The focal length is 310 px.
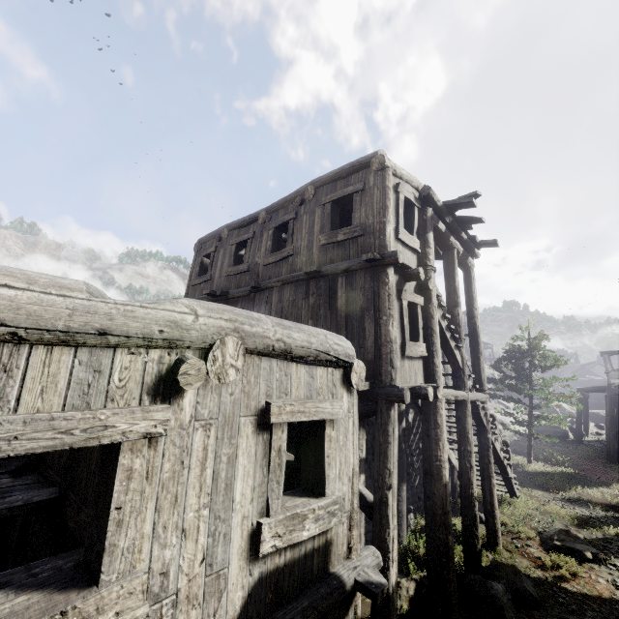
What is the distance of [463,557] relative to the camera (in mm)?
8438

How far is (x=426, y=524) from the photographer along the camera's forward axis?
7.04 metres

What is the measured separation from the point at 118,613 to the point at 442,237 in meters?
10.3

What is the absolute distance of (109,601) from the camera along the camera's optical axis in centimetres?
203

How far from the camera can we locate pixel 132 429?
2236 mm

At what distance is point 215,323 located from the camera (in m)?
2.86

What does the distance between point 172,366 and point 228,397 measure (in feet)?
2.09

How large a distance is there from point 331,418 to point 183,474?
1884 mm

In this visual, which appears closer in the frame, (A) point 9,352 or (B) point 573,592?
(A) point 9,352

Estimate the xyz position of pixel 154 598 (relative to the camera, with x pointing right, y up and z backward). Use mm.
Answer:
(-1143, -2126, -2279)

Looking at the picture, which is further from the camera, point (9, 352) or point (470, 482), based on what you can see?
point (470, 482)

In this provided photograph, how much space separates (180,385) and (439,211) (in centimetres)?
915

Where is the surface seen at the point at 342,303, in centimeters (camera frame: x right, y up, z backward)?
(79, 15, -728)

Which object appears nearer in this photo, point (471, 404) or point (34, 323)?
point (34, 323)

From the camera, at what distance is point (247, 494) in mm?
2967

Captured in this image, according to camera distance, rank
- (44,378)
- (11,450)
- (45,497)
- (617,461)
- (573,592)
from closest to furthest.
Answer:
(11,450)
(44,378)
(45,497)
(573,592)
(617,461)

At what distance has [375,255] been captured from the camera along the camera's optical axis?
262 inches

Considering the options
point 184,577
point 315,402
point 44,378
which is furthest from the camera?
point 315,402

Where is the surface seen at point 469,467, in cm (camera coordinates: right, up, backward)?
(455, -449, -880)

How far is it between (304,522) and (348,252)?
18.9ft

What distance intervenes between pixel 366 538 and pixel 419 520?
3490 mm

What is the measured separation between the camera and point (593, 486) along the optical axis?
16.1 m

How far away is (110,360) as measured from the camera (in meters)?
2.27
